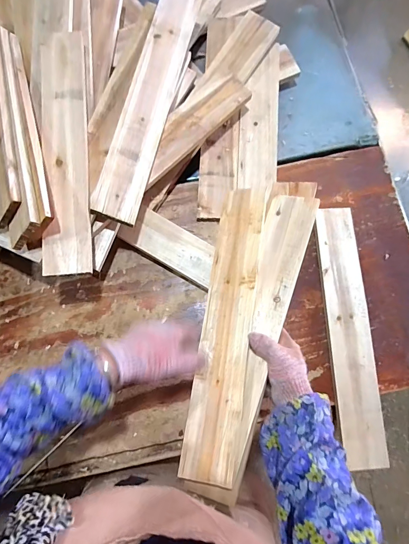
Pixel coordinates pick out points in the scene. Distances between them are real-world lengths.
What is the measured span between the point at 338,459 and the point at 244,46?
0.762 meters

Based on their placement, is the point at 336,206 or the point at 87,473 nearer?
the point at 87,473

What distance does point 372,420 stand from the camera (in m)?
0.576

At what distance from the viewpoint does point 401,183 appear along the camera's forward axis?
0.723m

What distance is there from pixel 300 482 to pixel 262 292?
0.893 feet

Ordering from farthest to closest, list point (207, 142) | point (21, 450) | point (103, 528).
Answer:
point (207, 142)
point (21, 450)
point (103, 528)

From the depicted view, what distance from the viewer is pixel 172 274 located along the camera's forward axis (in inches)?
25.45

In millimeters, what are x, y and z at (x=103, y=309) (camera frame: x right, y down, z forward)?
(-201, 75, 625)

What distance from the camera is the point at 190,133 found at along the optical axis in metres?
0.634

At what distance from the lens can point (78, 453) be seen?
0.562 metres

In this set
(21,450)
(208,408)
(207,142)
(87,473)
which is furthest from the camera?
(207,142)

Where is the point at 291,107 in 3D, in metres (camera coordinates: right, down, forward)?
(0.188, -0.357, 0.754)

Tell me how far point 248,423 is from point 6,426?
0.311 meters

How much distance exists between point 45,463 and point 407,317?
0.743 meters

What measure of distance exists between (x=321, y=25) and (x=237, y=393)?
0.842m

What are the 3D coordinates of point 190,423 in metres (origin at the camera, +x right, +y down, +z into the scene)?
(-0.022, 0.227, 0.461)

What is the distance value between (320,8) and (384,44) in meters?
0.172

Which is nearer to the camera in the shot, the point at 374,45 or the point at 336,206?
the point at 336,206

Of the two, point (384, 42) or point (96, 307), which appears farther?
point (384, 42)

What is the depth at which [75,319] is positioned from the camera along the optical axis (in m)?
0.616

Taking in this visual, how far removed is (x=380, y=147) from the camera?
731 millimetres

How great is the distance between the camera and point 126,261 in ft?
2.128

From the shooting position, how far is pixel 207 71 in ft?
2.319
